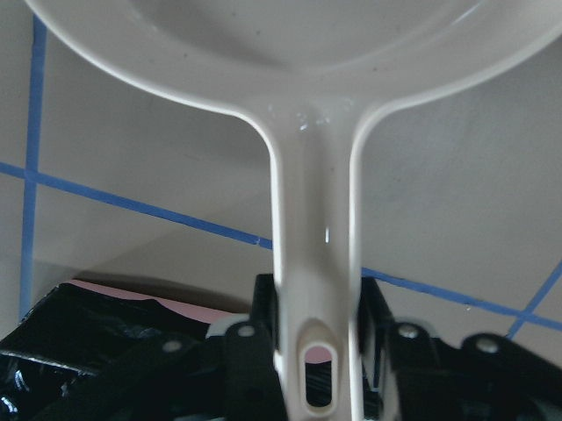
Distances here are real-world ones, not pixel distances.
The distance separating the spot at 274,160 and the spot at 208,85 is roughly 3.9 centimetres.
The segment joining the spot at 522,135 and the spot at 18,224 has a length of 42.0 centimetres.
Along the camera's viewing axis, the spot at 18,224 is 34.4 centimetres out.
Going straight from the spot at 444,289 to the spot at 101,140 covers 31.8 centimetres.
The distance between the lens and the spot at 274,160 is 14.5 centimetres.
